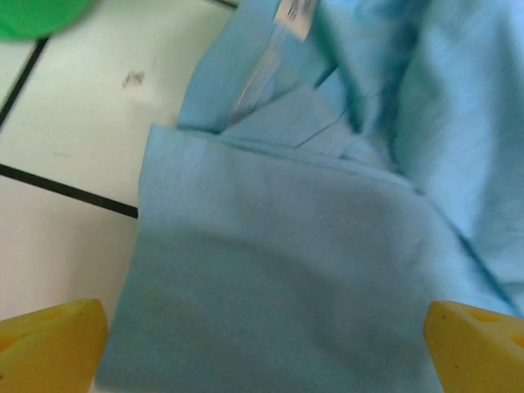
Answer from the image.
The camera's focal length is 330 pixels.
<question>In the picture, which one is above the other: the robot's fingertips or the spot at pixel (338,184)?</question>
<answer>The spot at pixel (338,184)</answer>
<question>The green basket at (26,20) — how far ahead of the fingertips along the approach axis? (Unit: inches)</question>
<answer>2.6 inches</answer>
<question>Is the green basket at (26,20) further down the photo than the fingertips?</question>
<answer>No</answer>
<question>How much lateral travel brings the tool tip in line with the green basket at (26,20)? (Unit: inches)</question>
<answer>Left: 3.4 inches</answer>
